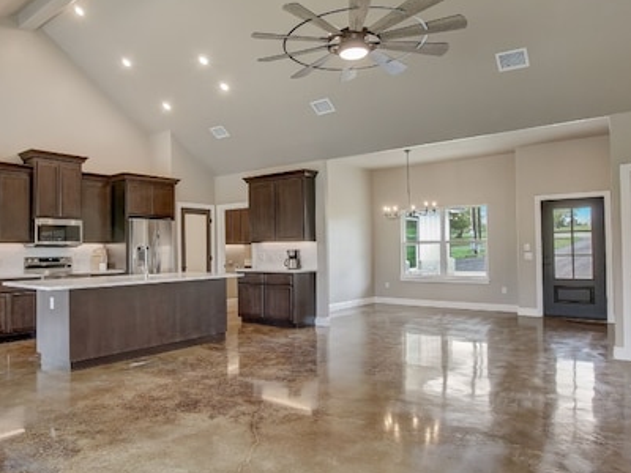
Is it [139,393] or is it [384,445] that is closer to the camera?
[384,445]

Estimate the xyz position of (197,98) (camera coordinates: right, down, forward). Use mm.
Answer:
(-1846, -2150, 7934)

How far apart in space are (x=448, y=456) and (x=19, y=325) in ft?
19.8

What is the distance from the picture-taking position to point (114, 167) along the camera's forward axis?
871 centimetres

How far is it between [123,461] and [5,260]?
17.8 feet

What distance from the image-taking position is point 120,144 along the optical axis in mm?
8843

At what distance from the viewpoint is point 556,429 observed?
3.77 meters

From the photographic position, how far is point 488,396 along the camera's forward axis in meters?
4.54

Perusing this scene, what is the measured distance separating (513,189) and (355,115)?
410cm

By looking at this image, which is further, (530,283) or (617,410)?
(530,283)

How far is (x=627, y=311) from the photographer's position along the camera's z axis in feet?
20.1

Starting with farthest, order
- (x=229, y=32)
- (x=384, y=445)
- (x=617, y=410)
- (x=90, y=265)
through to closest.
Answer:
(x=90, y=265)
(x=229, y=32)
(x=617, y=410)
(x=384, y=445)

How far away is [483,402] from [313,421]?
4.83 feet

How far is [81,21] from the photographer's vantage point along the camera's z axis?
7.07 meters

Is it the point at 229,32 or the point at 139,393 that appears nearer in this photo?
the point at 139,393

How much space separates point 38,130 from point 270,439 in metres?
6.54

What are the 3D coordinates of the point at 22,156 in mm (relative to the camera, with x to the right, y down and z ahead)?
(-4325, -1179, 7202)

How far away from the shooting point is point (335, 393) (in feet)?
14.8

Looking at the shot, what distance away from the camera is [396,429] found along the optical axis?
3.66 m

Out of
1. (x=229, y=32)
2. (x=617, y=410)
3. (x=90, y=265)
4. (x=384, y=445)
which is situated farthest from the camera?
(x=90, y=265)

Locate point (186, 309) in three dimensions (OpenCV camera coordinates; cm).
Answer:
(-164, 93, 644)

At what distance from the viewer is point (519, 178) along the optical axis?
9.58 metres

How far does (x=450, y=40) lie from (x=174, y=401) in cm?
454
